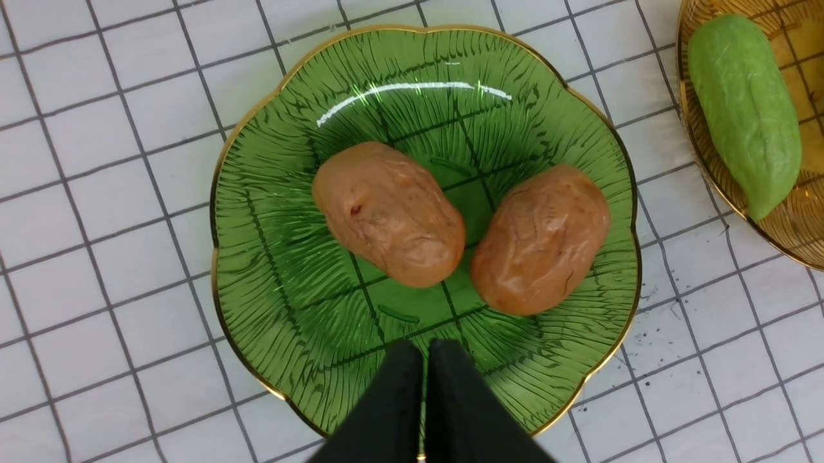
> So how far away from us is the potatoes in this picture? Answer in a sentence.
I'd estimate 30.2 centimetres.
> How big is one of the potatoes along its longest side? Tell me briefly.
Probably 9.1 centimetres.
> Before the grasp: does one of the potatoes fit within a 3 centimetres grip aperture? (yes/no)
No
